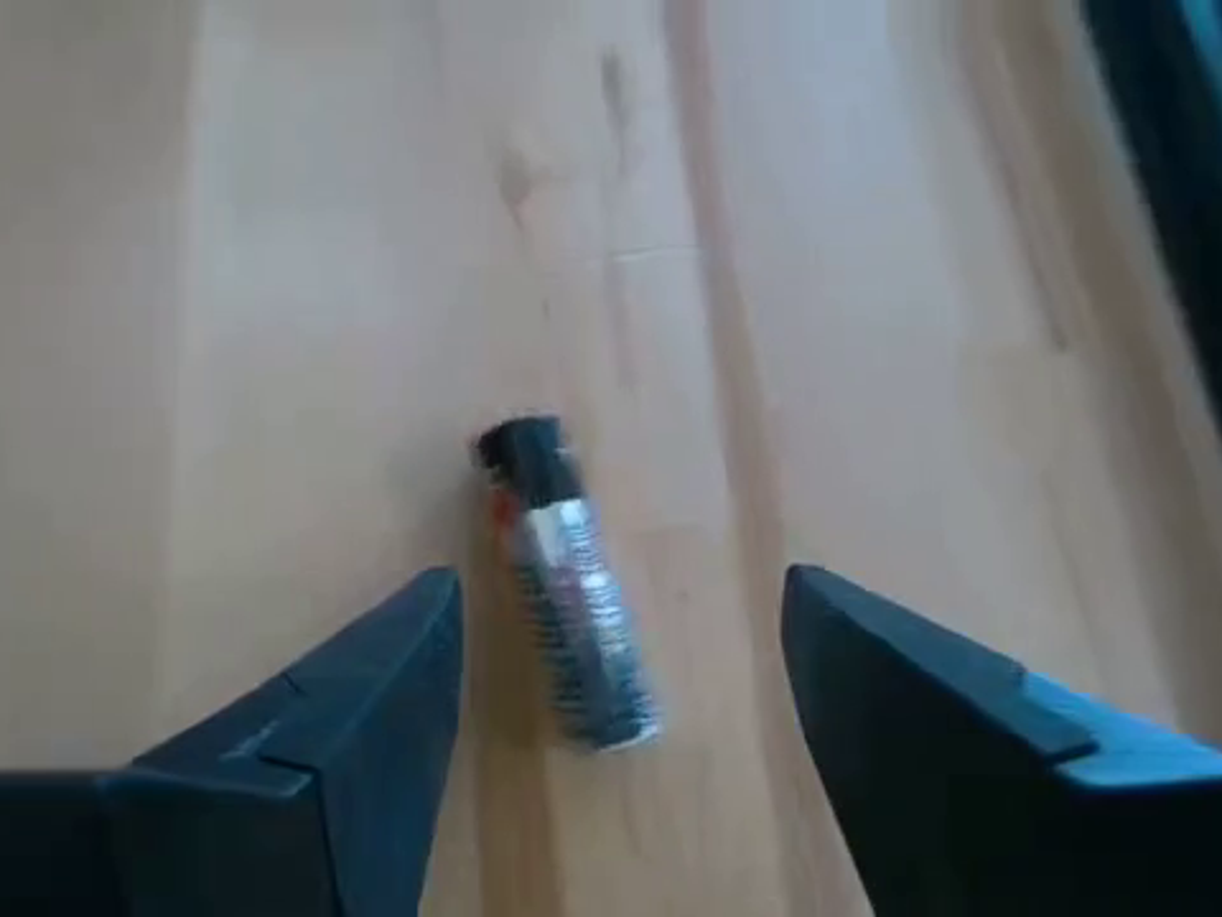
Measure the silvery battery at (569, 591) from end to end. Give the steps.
Actual size ≈ 4.8 cm
Edges: (516, 419), (618, 747)
Apparent size = √((618 - 516)² + (747 - 419)²) = 343 px
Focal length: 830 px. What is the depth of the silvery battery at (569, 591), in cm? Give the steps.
Depth = focal length × actual size / apparent size = 830 × 4.8 / 343 = 11.6 cm
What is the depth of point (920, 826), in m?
0.074
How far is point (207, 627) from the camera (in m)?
0.116
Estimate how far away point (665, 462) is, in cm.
13.3
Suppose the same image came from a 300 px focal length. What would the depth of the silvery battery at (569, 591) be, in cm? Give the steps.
Depth = focal length × actual size / apparent size = 300 × 4.8 / 343 = 4.2 cm
